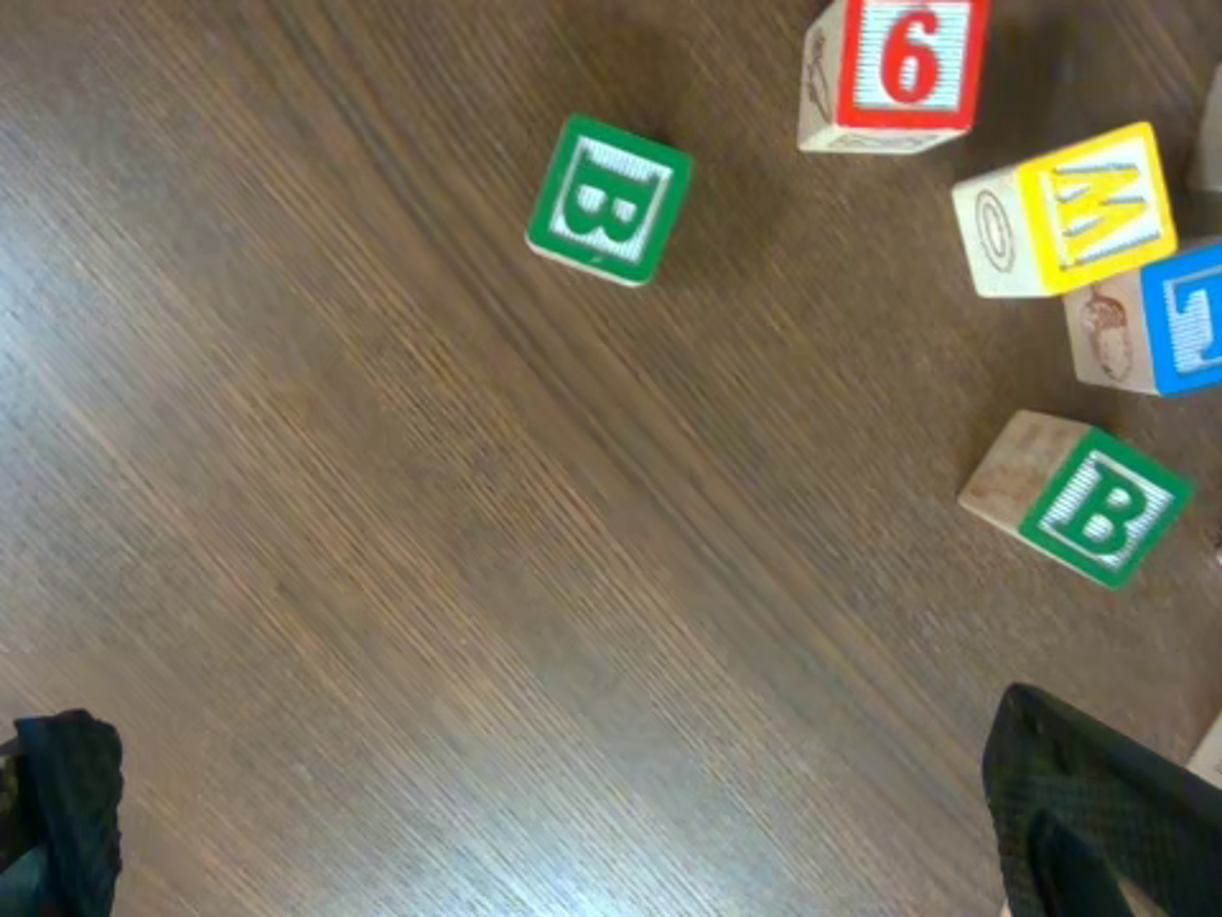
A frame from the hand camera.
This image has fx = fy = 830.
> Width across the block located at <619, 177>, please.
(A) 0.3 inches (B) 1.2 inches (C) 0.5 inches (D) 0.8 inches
B
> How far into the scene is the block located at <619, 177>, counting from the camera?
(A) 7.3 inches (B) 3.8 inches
A
